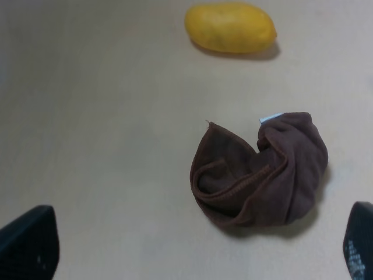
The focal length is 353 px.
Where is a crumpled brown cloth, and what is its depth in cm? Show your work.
Position in the image: (262, 172)
Opposite edges: (190, 180), (327, 164)
Span in the image = sqrt((327 - 190)^2 + (180 - 164)^2) = 138 px
Actual span ≈ 13.9 cm
Distance from the camera = focal length * actual span / span in the image = 353 * 13.9 / 138 = 35.6 cm
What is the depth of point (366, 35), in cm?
49.8
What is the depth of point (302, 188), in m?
0.335
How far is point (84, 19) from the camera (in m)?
0.517
